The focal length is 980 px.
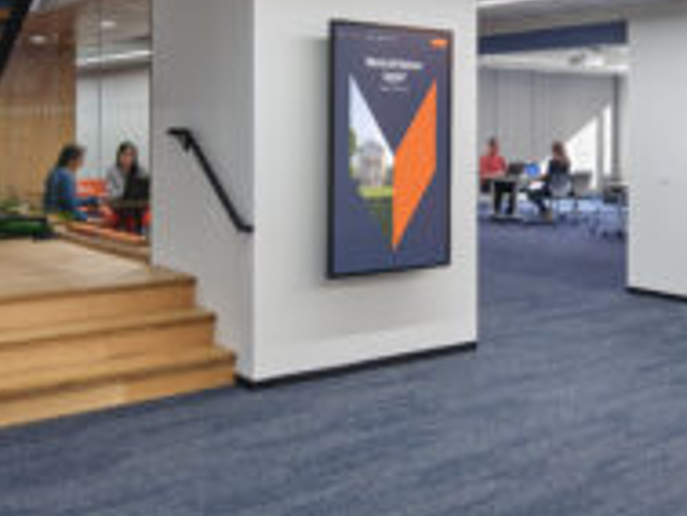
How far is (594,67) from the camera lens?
17619 millimetres

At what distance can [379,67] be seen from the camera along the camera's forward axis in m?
5.93

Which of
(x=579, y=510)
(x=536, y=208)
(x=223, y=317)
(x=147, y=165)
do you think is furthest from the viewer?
(x=536, y=208)

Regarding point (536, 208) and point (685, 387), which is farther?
point (536, 208)

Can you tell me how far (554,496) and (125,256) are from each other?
15.0ft

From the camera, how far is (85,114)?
28.6 ft

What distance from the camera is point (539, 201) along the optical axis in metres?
14.3

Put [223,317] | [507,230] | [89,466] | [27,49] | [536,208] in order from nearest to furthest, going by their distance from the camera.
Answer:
[89,466]
[223,317]
[27,49]
[507,230]
[536,208]

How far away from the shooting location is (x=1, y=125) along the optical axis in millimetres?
9258

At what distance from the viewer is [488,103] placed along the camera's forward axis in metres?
17.6

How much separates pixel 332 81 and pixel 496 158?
366 inches

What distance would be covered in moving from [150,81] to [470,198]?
2.38 m

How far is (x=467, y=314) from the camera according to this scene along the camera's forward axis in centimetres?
656

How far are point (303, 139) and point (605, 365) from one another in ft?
7.48

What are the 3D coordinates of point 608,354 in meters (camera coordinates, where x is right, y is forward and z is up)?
(1.71, 6.23, -0.63)

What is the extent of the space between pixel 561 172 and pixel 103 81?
24.7 ft

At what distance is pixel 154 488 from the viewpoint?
4.48 m

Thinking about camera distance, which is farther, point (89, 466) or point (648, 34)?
point (648, 34)

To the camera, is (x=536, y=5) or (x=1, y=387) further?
(x=536, y=5)

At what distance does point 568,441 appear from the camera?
4.62 m

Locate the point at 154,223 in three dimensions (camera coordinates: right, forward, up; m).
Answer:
(-1.20, 7.18, 0.26)

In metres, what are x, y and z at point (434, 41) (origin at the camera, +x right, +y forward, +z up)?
(0.57, 6.10, 1.36)

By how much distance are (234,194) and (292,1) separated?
117 centimetres
